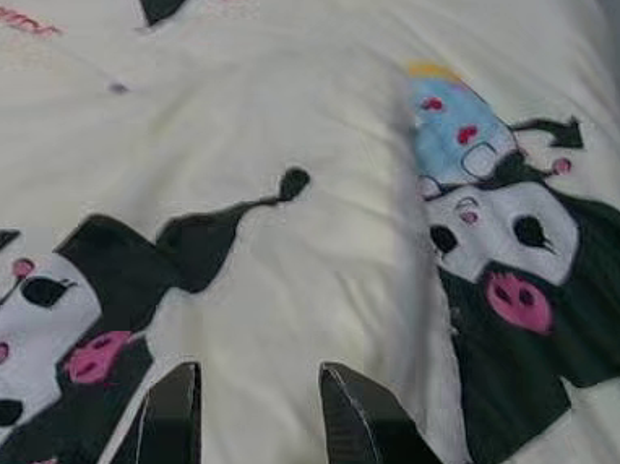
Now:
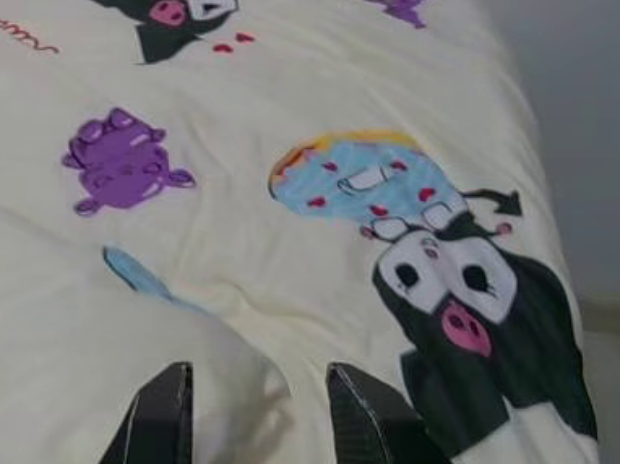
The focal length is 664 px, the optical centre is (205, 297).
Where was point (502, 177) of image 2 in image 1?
[558, 101]
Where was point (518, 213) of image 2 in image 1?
[579, 145]
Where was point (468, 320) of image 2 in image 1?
[517, 289]
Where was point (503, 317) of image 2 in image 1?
[564, 277]
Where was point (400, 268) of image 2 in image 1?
[436, 233]
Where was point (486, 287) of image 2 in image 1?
[542, 243]
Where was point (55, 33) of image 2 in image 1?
[54, 10]
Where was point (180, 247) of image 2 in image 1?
hidden
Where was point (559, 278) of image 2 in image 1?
out of view
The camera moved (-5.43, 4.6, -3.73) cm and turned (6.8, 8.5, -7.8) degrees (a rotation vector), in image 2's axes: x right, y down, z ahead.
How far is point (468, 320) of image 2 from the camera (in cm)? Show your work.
In image 1: (517, 289)
Lens distortion: small
Without the rotation = (517, 289) rotated by (-6.8, -8.5, 7.8) degrees = (399, 400)
Shift in y = 400 - 320 = 80 px
Pixels from centre = 400 - 297 = 103 px
Depth = (focal length × move down - pixels from centre × move ahead) / shift = (664 × 4.6 - 103 × (-3.73)) / 80 = (3054.4 - (-384.19)) / 80 = 3438.59 / 80 = 43.0 cm
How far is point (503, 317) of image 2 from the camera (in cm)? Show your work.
In image 1: (564, 277)
Lens distortion: small
Without the rotation = (564, 277) rotated by (-6.8, -8.5, 7.8) degrees = (442, 394)
Shift in y = 394 - 317 = 77 px
Pixels from centre = 394 - 297 = 97 px
Depth = (focal length × move down - pixels from centre × move ahead) / shift = (664 × 4.6 - 97 × (-3.73)) / 77 = (3054.4 - (-361.81)) / 77 = 3416.21 / 77 = 44.4 cm
